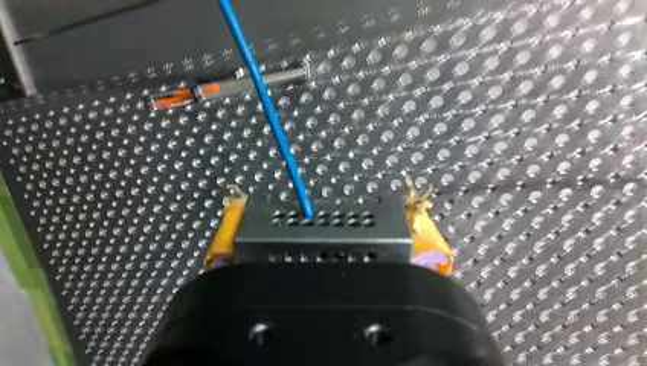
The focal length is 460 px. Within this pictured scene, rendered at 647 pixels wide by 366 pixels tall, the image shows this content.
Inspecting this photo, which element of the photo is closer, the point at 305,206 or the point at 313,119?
the point at 305,206

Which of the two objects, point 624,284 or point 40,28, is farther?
point 40,28

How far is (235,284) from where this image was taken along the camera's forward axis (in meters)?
0.09

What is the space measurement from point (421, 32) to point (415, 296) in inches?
11.01

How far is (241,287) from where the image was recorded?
0.280 feet

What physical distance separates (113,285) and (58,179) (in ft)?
0.43

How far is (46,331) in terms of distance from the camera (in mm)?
586

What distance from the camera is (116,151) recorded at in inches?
17.73

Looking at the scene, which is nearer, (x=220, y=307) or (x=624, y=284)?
(x=220, y=307)

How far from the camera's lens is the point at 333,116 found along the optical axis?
36.7 centimetres

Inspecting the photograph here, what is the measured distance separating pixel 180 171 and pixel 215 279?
36.4 cm

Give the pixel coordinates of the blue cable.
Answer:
(266, 107)

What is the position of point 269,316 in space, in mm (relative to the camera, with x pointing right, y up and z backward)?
(-9, -22, -78)

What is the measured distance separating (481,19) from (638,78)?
0.346 feet

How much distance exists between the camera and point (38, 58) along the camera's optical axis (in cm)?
44.9

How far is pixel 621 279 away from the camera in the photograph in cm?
33.3

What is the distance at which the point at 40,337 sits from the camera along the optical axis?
24.00 inches

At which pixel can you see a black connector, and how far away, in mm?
(321,229), 117 mm

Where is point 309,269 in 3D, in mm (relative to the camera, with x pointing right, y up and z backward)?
(-3, -16, -90)
